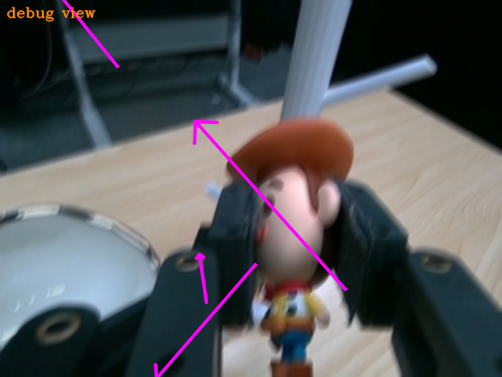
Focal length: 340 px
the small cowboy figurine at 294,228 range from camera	4 inches
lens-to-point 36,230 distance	8 inches
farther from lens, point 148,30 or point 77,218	Point 148,30
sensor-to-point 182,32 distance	61 inches
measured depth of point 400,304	3 inches
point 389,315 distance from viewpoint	3 inches
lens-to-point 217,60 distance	85 inches
